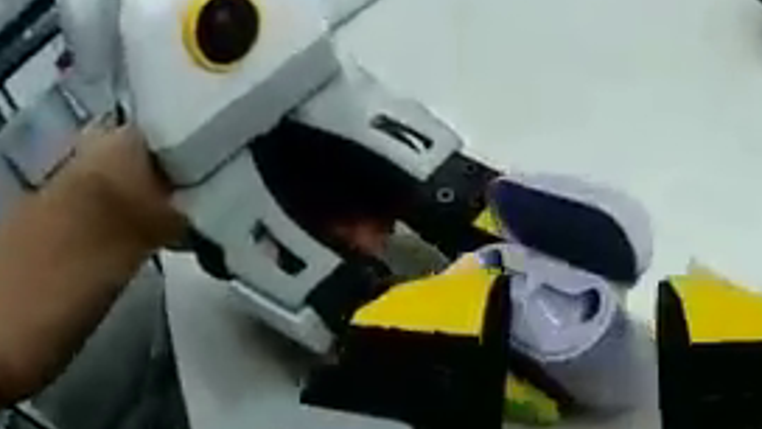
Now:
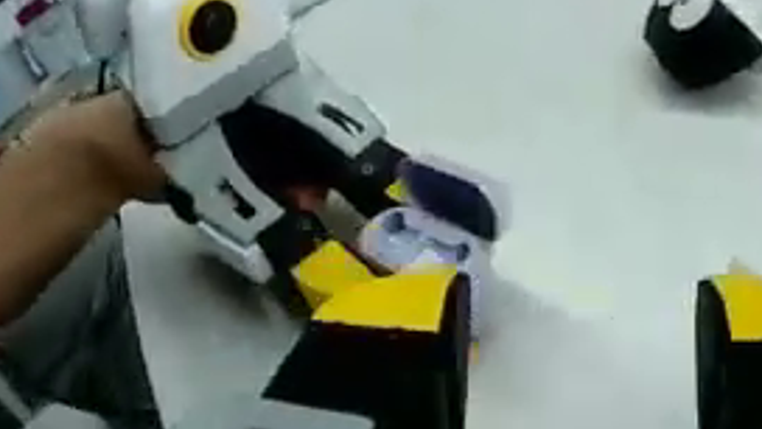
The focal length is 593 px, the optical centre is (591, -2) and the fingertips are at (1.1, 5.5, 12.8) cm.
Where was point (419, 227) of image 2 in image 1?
[524, 269]
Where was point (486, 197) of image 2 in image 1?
[616, 224]
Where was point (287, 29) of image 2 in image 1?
[325, 30]
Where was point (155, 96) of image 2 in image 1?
[162, 123]
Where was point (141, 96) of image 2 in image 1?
[145, 125]
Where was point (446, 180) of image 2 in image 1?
[556, 204]
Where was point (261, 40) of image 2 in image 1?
[292, 41]
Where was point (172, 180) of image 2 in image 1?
[195, 227]
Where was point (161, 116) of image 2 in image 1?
[172, 148]
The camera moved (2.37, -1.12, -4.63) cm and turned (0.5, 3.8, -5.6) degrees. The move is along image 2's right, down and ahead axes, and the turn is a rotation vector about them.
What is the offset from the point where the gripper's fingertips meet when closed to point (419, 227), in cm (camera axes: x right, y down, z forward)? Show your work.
Match in image 1: (524, 269)
Lens distortion: too large to triangulate
Estimated depth: about 17.5 cm
Right of the camera: about -5.5 cm
Down from the camera: about 7.4 cm
Offset = (right, down, depth) - fingertips = (-5.5, 7.4, 17.5) - (1.1, 5.5, 12.8) = (-6.6, 1.9, 4.7) cm
Would the fingertips close on that exact spot? no
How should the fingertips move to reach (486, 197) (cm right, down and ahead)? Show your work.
Match in image 1: (616, 224)
Lens distortion: too large to triangulate
Estimated depth: about 16.5 cm
Right of the camera: about -3.1 cm
Down from the camera: about 5.8 cm
Offset = (right, down, depth) - fingertips = (-3.1, 5.8, 16.5) - (1.1, 5.5, 12.8) = (-4.2, 0.3, 3.7) cm
Would the fingertips close on that exact spot? no
